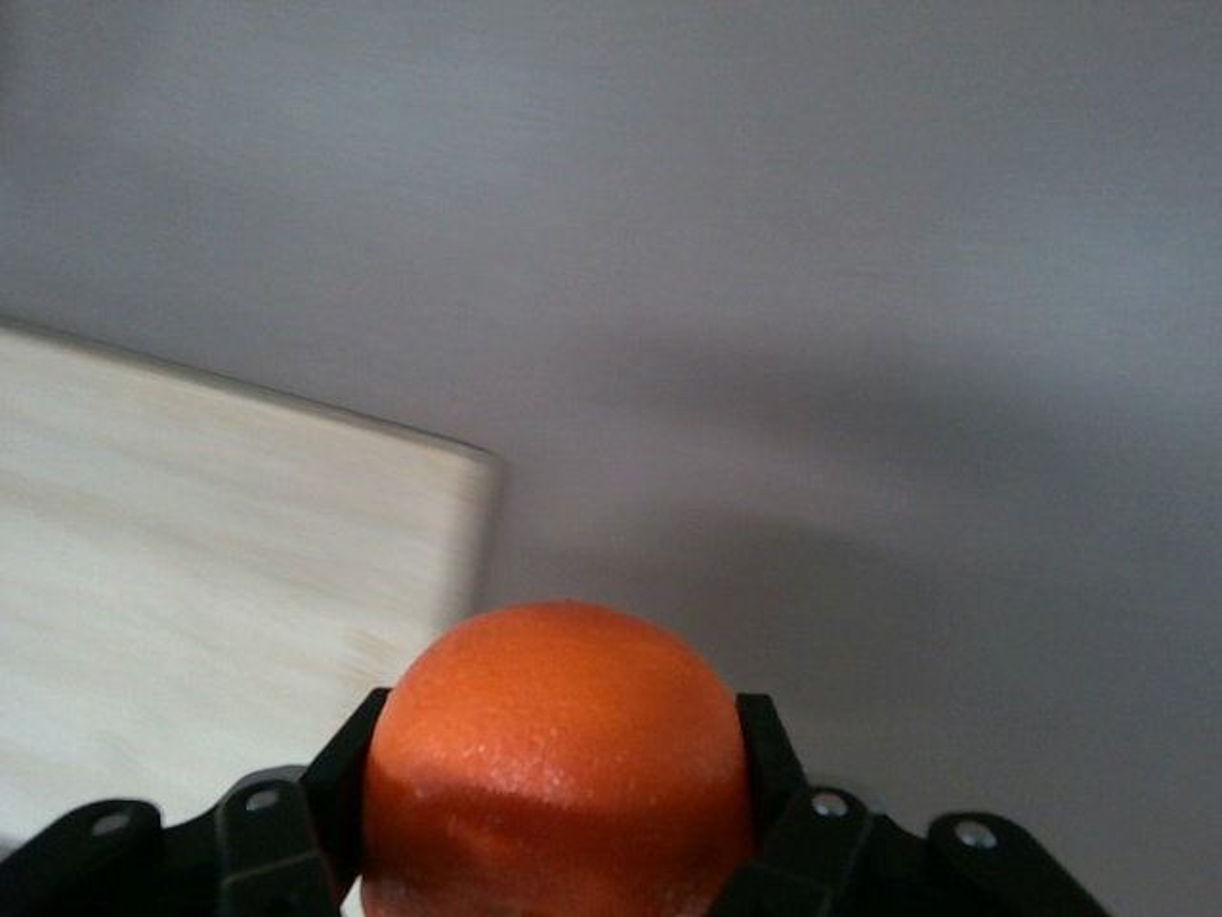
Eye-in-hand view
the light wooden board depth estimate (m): 0.295
